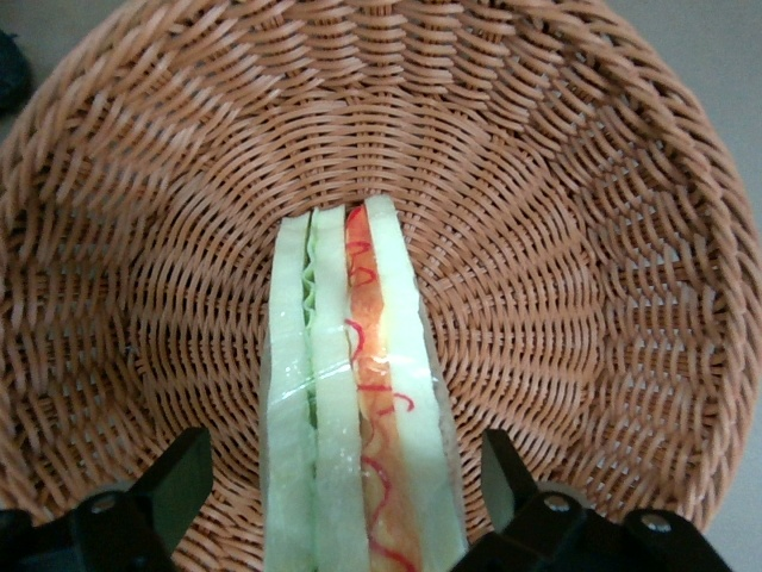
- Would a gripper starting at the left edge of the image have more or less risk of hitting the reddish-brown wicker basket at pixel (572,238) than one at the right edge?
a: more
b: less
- b: less
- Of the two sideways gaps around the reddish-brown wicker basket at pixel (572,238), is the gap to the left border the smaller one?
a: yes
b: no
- b: no
